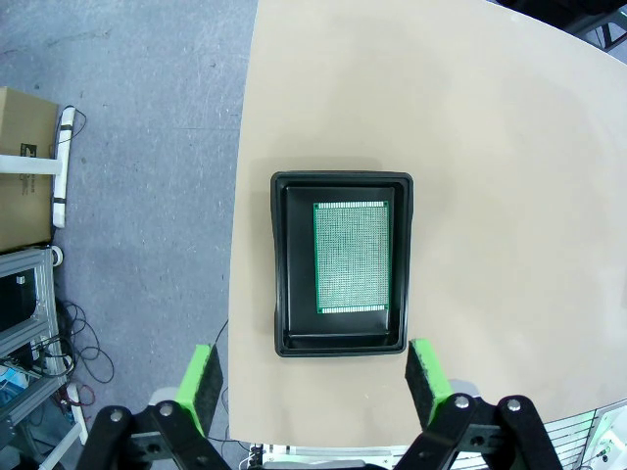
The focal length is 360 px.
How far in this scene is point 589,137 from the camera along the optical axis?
1.203 ft

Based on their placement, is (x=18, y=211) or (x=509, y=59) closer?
(x=509, y=59)

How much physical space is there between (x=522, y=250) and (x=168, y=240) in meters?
1.16

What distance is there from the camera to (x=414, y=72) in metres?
0.35

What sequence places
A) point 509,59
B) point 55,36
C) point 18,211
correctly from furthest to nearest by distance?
1. point 55,36
2. point 18,211
3. point 509,59

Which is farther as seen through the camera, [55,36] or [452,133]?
[55,36]

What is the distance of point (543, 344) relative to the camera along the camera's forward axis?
15.90 inches

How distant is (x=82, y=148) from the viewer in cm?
116.7

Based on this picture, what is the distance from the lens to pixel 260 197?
36.3cm

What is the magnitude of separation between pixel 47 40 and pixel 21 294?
43.94 inches

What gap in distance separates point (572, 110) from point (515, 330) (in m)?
0.31

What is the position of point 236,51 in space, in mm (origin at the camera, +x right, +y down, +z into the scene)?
(-279, -686, 1141)

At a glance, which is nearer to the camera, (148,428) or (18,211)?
(148,428)

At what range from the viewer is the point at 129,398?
4.327 feet

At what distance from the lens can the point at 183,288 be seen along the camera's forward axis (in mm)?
1256

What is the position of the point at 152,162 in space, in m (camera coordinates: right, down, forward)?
(-0.592, -0.287, 1.188)

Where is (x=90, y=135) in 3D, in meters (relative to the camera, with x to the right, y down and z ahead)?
(-0.879, -0.412, 1.161)

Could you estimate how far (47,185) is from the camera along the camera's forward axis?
113.7cm

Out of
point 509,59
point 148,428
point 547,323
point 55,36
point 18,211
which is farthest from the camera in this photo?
point 55,36

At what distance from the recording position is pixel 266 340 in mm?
384

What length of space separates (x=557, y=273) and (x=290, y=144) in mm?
378

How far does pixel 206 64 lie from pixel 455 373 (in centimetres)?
123.9

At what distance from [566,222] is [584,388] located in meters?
0.29
